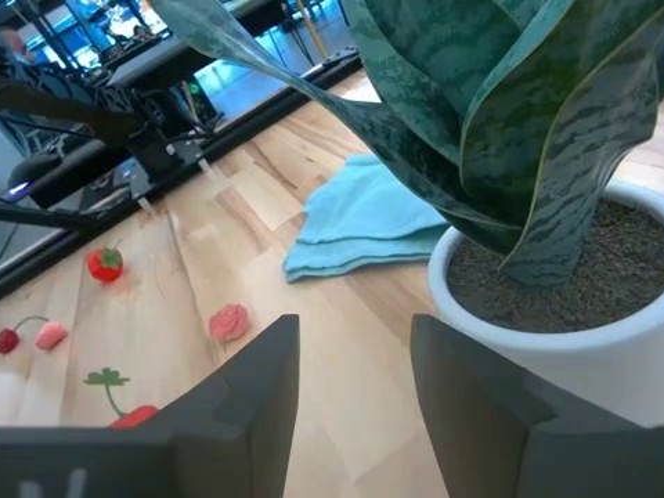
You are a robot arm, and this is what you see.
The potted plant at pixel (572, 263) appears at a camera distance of 158 millimeters.
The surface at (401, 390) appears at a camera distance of 244 millimeters.
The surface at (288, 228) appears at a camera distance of 432 millimeters.
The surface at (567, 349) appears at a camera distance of 142 millimeters.
